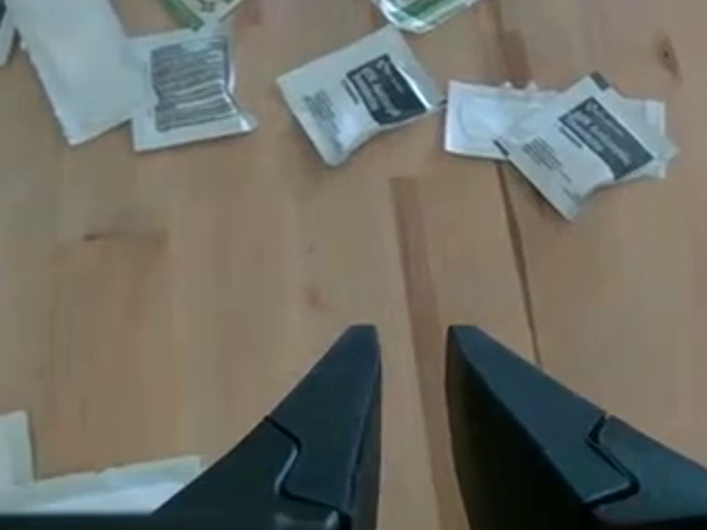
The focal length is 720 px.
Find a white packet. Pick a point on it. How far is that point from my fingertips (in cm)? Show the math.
Where the fingertips would meet: pixel (429, 366), depth ≈ 10.9 cm
White packet: pixel (360, 92), depth ≈ 30.1 cm
Ahead = object depth − fingertip depth = 30.1 − 10.9 = 19.2 cm
Right of the fingertips ≈ -1.0 cm
Down from the fingertips ≈ -8.1 cm
Distance = √(ahead² + right² + down²) = √(19.2² + (-1.0)² + (-8.1)²) = 20.9 cm
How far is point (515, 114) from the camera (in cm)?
29.9
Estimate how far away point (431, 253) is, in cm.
27.9
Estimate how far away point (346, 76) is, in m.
0.304
